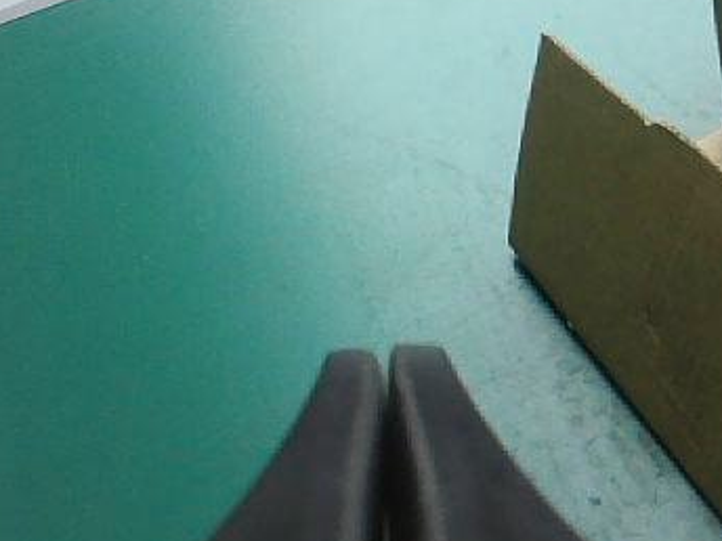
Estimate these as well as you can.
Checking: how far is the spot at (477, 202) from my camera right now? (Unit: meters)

0.43 m.

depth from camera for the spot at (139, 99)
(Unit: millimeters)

528 mm.

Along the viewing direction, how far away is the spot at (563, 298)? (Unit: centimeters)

38 cm.

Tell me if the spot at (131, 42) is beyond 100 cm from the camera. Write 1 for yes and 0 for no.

0

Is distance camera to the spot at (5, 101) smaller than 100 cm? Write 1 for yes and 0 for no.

1

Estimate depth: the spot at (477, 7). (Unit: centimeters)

51 cm.

